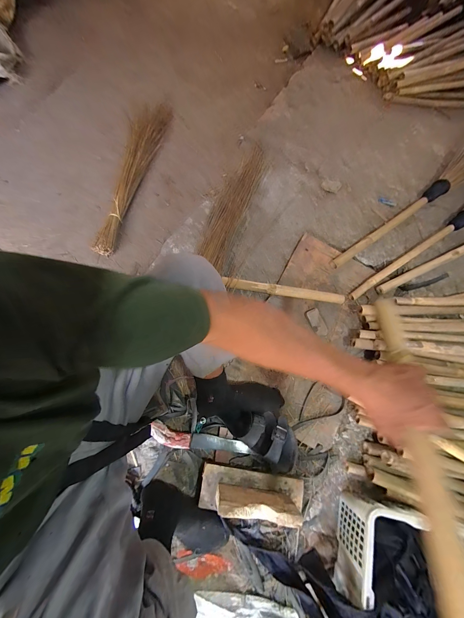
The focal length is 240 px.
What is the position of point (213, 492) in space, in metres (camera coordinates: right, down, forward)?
(-0.047, 0.472, 0.605)

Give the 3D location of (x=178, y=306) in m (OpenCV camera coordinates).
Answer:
(-0.057, -0.003, 0.253)

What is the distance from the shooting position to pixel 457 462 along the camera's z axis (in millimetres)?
605

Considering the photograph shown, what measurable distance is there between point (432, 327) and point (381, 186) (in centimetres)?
64.1

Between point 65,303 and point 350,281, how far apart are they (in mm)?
884

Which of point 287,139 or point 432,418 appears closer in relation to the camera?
point 432,418

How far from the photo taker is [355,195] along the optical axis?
977 millimetres

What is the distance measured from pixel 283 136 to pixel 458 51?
0.976 meters

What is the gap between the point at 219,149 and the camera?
109.0cm

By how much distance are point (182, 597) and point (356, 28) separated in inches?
92.86

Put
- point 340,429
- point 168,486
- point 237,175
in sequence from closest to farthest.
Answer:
point 168,486 → point 340,429 → point 237,175

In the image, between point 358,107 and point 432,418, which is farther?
point 358,107

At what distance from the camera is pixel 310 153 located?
102.1 centimetres

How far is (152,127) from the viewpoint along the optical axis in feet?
3.221

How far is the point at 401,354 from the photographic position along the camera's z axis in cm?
37.5

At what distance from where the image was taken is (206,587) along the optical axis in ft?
1.831

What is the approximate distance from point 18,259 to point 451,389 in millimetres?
950

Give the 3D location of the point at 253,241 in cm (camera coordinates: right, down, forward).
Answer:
(8.1, -25.0, 87.8)

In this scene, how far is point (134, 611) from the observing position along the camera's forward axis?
28.1 cm

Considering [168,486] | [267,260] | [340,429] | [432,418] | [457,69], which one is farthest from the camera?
[457,69]

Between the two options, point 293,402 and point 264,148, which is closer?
point 293,402

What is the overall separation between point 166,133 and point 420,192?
3.621ft

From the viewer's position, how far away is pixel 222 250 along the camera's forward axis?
80.9cm
